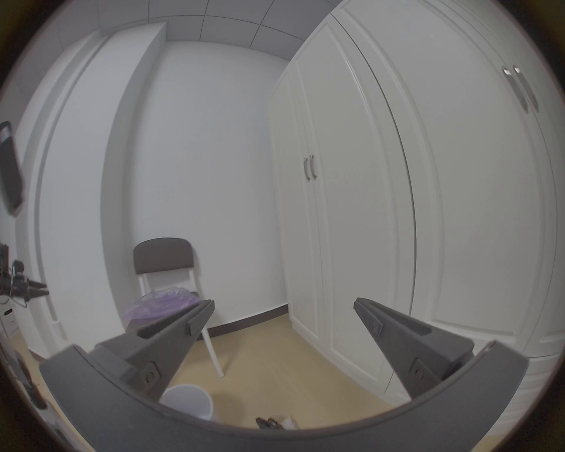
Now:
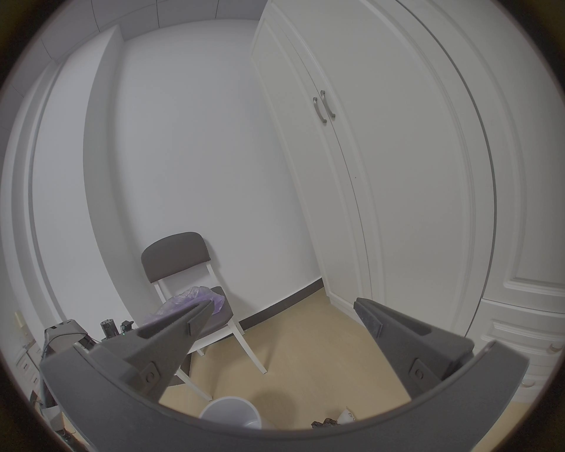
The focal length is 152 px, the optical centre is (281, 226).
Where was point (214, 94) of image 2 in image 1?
[230, 123]
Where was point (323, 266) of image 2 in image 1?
[290, 293]
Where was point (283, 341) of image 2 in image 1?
[243, 353]
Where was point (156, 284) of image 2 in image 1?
[140, 277]
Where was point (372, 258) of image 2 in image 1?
[327, 290]
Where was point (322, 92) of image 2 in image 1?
[311, 155]
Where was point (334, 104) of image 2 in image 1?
[317, 168]
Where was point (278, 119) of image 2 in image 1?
[277, 163]
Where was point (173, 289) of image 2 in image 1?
[153, 285]
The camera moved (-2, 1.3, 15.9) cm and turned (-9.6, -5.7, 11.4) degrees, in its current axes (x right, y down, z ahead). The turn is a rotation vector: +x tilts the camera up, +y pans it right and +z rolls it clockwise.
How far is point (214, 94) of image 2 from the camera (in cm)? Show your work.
Match in image 1: (230, 123)
Lens distortion: too large to triangulate
Estimated depth ≈ 81.2 cm
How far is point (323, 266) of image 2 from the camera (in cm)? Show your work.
Match in image 1: (290, 293)
Lens distortion: small
Without the rotation = (290, 293) rotated by (9.6, 5.7, -11.4) degrees = (314, 261)
Disparity in x = 314 - 323 = -9 px, too small to triangulate
Estimated depth ≈ 86.4 cm
